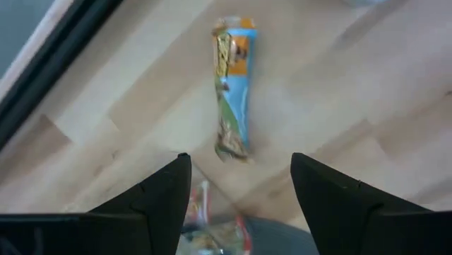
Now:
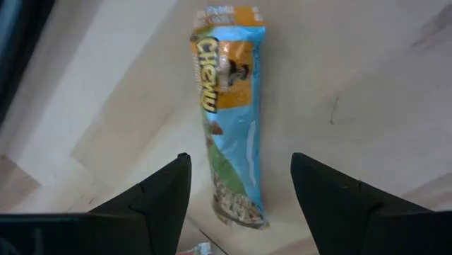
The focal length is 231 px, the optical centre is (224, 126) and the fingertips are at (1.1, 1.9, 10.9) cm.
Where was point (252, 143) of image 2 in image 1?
[244, 102]
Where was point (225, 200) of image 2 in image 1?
[227, 136]
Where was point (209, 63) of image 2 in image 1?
[224, 47]
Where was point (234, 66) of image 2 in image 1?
[239, 49]
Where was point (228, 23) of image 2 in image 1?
[236, 26]
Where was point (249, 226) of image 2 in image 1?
[239, 158]
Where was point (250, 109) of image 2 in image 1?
[246, 77]
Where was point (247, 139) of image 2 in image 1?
[242, 98]
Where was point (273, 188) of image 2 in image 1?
[256, 135]
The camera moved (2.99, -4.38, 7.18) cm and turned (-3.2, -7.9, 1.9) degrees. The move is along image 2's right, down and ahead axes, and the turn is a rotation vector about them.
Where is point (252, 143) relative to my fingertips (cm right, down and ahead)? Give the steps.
Same point in image 1: (244, 102)
Lens distortion: small
Corrected for the turn = (244, 102) rotated by (3.2, 7.9, -1.9) degrees = (276, 87)
Shift in y = 87 − 143 = -56 px
Pixels from centre = 87 − 126 = -39 px
Depth = (focal length × move down − pixels from centre × move ahead) ÷ shift = (231 × (-4.38) − (-39) × 7.18) ÷ (-56) = (-1011.78 − (-280.02)) ÷ (-56) = -731.76 ÷ (-56) = 13.1 cm
Right of the camera = (x − centre x) × depth ÷ focal length = (252 − 224) × 13.1 ÷ 231 = 1.6 cm
Down from the camera = (y − centre y) × depth ÷ focal length = (143 − 126) × 13.1 ÷ 231 = 1.0 cm
Offset = (right, down, depth) − fingertips = (1.6, 1.0, 13.1) − (1.1, 1.9, 10.9) = (0.5, -0.9, 2.2) cm
Between the fingers? no
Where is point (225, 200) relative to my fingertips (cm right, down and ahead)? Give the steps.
Same point in image 1: (227, 136)
Lens distortion: small
Corrected for the turn = (227, 136) rotated by (3.2, 7.9, -1.9) degrees = (259, 122)
Shift in y = 122 − 200 = -78 px
Pixels from centre = 122 − 126 = -4 px
Depth = (focal length × move down − pixels from centre × move ahead) ÷ shift = (231 × (-4.38) − (-4) × 7.18) ÷ (-78) = (-1011.78 − (-28.72)) ÷ (-78) = -983.06 ÷ (-78) = 12.6 cm
Right of the camera = (x − centre x) × depth ÷ focal length = (225 − 224) × 12.6 ÷ 231 = 0.1 cm
Down from the camera = (y − centre y) × depth ÷ focal length = (200 − 126) × 12.6 ÷ 231 = 4.0 cm
Offset = (right, down, depth) − fingertips = (0.1, 4.0, 12.6) − (1.1, 1.9, 10.9) = (-1.0, 2.1, 1.7) cm
Between the fingers? no
